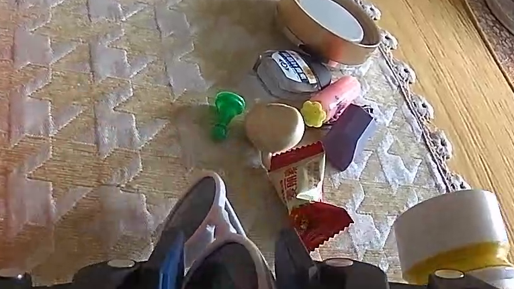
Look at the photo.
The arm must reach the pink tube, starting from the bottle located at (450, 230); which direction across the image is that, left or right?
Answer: left
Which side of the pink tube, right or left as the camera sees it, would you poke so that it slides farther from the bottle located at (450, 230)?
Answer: right
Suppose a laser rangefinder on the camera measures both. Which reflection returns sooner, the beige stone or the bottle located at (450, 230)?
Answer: the bottle
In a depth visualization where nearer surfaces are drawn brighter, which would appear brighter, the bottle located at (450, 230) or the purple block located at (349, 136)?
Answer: the bottle
